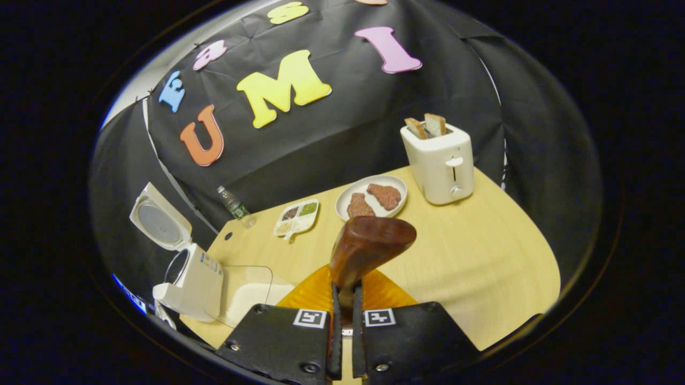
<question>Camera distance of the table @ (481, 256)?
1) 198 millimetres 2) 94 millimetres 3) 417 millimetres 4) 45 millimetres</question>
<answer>1</answer>
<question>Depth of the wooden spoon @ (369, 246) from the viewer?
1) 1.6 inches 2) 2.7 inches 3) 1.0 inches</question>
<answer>2</answer>
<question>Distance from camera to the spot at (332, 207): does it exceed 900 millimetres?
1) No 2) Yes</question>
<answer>1</answer>
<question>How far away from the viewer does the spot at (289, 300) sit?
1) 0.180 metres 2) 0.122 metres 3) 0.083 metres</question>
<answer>3</answer>
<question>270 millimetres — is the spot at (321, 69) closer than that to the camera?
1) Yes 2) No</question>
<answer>2</answer>
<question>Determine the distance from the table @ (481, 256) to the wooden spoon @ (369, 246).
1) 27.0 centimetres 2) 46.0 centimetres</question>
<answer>1</answer>
